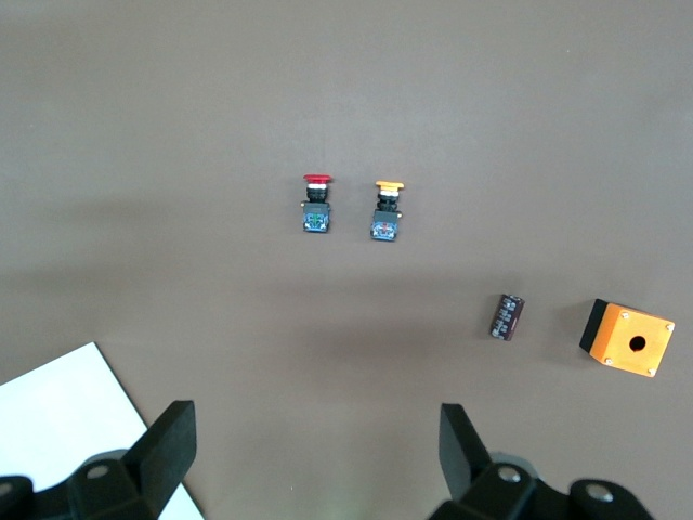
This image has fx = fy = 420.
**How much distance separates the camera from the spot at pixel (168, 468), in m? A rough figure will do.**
0.13

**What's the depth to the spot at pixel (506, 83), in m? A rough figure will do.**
0.56

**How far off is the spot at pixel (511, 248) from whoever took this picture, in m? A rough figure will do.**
0.59

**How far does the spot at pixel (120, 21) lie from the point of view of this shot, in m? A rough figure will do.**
0.58

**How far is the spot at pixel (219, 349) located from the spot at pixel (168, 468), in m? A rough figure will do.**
0.55

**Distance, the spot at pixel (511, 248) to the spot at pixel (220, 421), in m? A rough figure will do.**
0.52

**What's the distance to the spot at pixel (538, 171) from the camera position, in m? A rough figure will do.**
0.58

